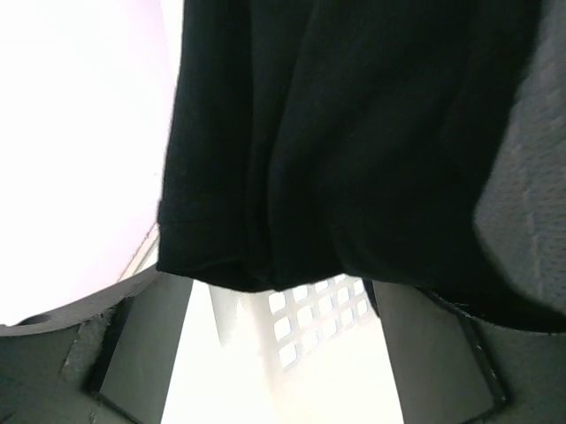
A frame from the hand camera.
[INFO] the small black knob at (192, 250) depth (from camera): Not in this picture
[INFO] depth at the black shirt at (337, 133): 8.6cm
